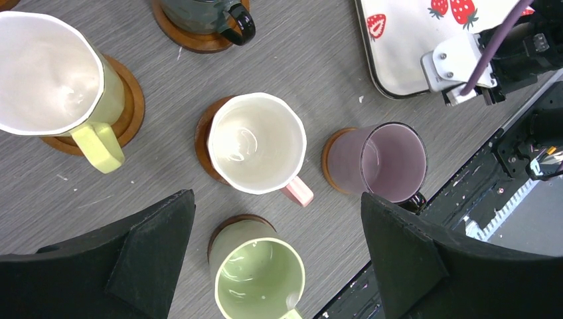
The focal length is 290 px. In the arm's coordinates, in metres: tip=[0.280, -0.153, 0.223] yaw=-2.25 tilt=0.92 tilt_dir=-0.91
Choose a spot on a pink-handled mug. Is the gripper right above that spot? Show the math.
Pink-handled mug: at (257, 139)
Spot straight below the gripper: (246, 184)
Error right in the image: about 0.029 m
Error up in the image: about 0.045 m
Image right, in the arm's axes = (cos(yaw), sin(yaw)) = (cos(-2.25), sin(-2.25)) = (-0.628, -0.778)
Image up, in the arm's axes = (-sin(yaw), cos(yaw)) = (0.778, -0.628)
Move = error right * image right + error up * image up = 0.029 * (-0.628, -0.778) + 0.045 * (0.778, -0.628) = (0.017, -0.051) m
New position = tip + move = (0.280, -0.153) + (0.017, -0.051) = (0.297, -0.204) m
Distance to move = sqrt(0.017^2 + (-0.051)^2) = 0.054 m
Lined up (within 0.02 m)? 0.054 >= 0.02, so no
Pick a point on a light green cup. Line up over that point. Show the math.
Light green cup: at (257, 266)
Spot straight below the gripper: (246, 184)
Error right in the image: about 0.033 m
Error up in the image: about -0.109 m
Image right, in the arm's axes = (cos(yaw), sin(yaw)) = (cos(-2.25), sin(-2.25)) = (-0.628, -0.778)
Image up, in the arm's axes = (-sin(yaw), cos(yaw)) = (0.778, -0.628)
Move = error right * image right + error up * image up = 0.033 * (-0.628, -0.778) + (-0.109) * (0.778, -0.628) = (-0.106, 0.043) m
New position = tip + move = (0.280, -0.153) + (-0.106, 0.043) = (0.174, -0.110) m
Distance to move = sqrt((-0.106)^2 + 0.043^2) = 0.114 m
Lined up before the move (within 0.02 m)? 0.114 >= 0.02, so no
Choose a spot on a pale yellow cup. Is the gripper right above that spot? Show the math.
Pale yellow cup: at (61, 86)
Spot straight below the gripper: (246, 184)
Error right in the image: about -0.169 m
Error up in the image: about 0.093 m
Image right, in the arm's axes = (cos(yaw), sin(yaw)) = (cos(-2.25), sin(-2.25)) = (-0.628, -0.778)
Image up, in the arm's axes = (-sin(yaw), cos(yaw)) = (0.778, -0.628)
Move = error right * image right + error up * image up = -0.169 * (-0.628, -0.778) + 0.093 * (0.778, -0.628) = (0.178, 0.073) m
New position = tip + move = (0.280, -0.153) + (0.178, 0.073) = (0.458, -0.080) m
Distance to move = sqrt(0.178^2 + 0.073^2) = 0.192 m
Lined up (within 0.02 m)? 0.192 >= 0.02, so no
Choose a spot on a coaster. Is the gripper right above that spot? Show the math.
Coaster: at (125, 127)
Spot straight below the gripper: (246, 184)
Error right in the image: about -0.113 m
Error up in the image: about 0.055 m
Image right, in the arm's axes = (cos(yaw), sin(yaw)) = (cos(-2.25), sin(-2.25)) = (-0.628, -0.778)
Image up, in the arm's axes = (-sin(yaw), cos(yaw)) = (0.778, -0.628)
Move = error right * image right + error up * image up = -0.113 * (-0.628, -0.778) + 0.055 * (0.778, -0.628) = (0.114, 0.053) m
New position = tip + move = (0.280, -0.153) + (0.114, 0.053) = (0.394, -0.100) m
Distance to move = sqrt(0.114^2 + 0.053^2) = 0.126 m
Lined up (within 0.02 m)? 0.126 >= 0.02, so no
